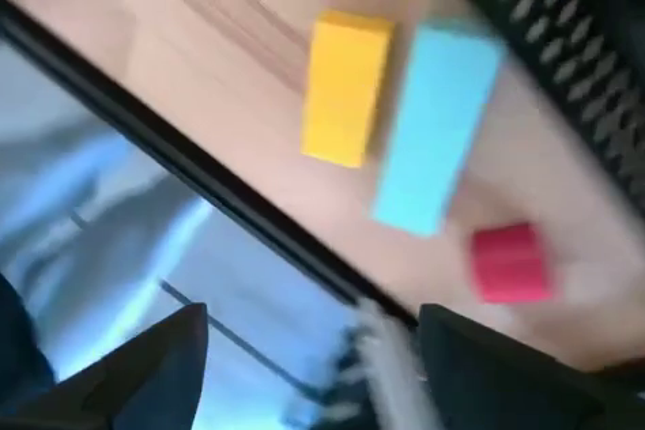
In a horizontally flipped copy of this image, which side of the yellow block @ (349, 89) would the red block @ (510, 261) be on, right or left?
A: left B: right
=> A
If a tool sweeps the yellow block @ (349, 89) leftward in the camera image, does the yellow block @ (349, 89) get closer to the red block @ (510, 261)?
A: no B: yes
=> A
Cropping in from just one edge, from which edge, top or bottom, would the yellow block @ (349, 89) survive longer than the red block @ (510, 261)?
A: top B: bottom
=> B
